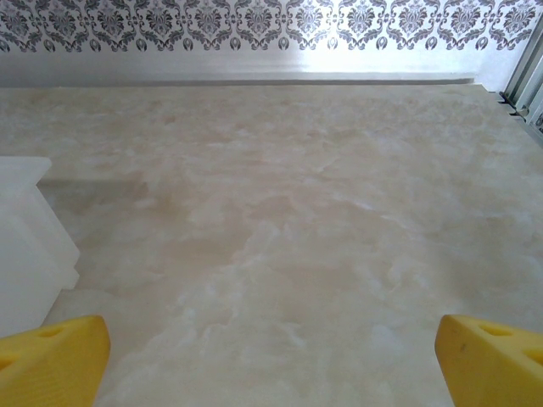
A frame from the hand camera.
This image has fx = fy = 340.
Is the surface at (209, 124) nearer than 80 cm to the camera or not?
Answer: Yes.
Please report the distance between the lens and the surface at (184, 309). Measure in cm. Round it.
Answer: 20 cm.
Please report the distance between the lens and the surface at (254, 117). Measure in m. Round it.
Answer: 0.36 m.
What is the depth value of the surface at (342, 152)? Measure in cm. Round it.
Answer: 32 cm.
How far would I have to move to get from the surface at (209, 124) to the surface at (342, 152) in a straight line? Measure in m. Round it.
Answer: 0.14 m.
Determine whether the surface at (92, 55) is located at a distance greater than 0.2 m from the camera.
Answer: Yes.
